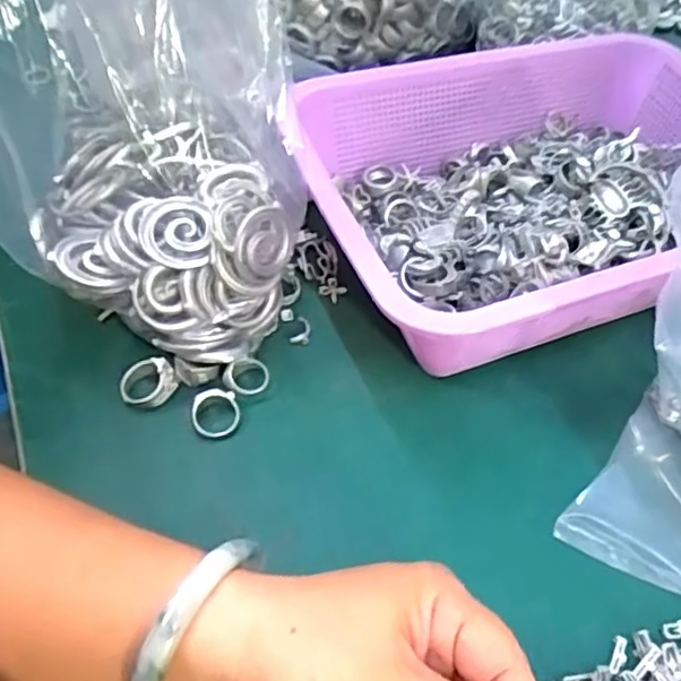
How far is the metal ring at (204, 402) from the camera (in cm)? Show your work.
Edge pixels: (215, 388), (215, 439)
Real size ≈ 2.6 cm
Size in pixels = 439 − 388 = 51 px
Focal length ≈ 680 px
Depth = focal length × real size ÷ size in pixels = 680 × 2.6 ÷ 51 = 34.7 cm
